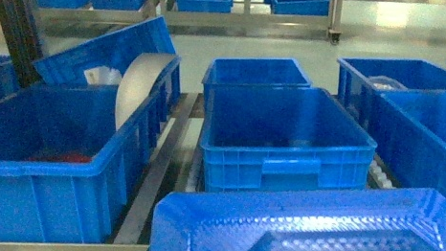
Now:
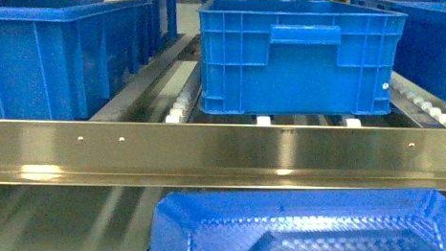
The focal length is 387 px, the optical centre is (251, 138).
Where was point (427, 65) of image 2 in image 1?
[400, 159]
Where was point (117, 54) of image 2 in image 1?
[132, 160]
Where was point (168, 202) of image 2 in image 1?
on the gripper
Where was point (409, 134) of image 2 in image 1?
hidden
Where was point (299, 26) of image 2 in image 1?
[285, 160]
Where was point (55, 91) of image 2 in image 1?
[86, 221]
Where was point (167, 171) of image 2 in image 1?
out of view
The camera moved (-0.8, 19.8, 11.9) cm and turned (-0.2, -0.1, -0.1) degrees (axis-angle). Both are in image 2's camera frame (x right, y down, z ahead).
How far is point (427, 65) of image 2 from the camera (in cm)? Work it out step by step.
Same point in image 1: (400, 159)
Lens distortion: small
Without the rotation = (400, 159) rotated by (0.2, 0.1, 0.1) degrees = (401, 158)
Parallax in y = 158 - 65 = 93 px
Pixels from centre = 158 - 138 = 20 px
Depth = (focal length * move down - pixels from centre * move ahead) / parallax = (387 * 19.8 - 20 * 11.9) / 93 = (7662.6 - 238) / 93 = 7424.6 / 93 = 79.8 cm
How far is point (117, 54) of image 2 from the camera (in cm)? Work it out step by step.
Same point in image 1: (132, 160)
Lens distortion: small
Without the rotation = (132, 160) rotated by (0.2, 0.1, 0.1) degrees = (133, 158)
Parallax in y = 158 - 54 = 104 px
Pixels from centre = 158 - 138 = 20 px
Depth = (focal length * move down - pixels from centre * move ahead) / parallax = (387 * 19.8 - 20 * 11.9) / 104 = (7662.6 - 238) / 104 = 7424.6 / 104 = 71.4 cm
